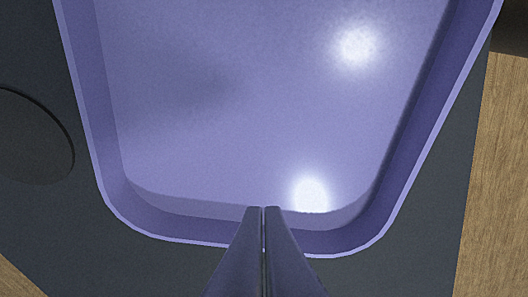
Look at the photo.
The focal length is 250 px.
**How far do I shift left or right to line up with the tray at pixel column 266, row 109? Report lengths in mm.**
right 3mm

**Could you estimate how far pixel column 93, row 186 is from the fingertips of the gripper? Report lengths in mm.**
about 244mm

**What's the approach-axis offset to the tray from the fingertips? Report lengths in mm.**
about 128mm

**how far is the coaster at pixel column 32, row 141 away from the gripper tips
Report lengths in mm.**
about 259mm

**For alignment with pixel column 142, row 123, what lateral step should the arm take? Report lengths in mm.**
left 107mm

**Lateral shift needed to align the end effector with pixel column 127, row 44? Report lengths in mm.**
left 103mm

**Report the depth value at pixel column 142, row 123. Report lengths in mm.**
about 223mm

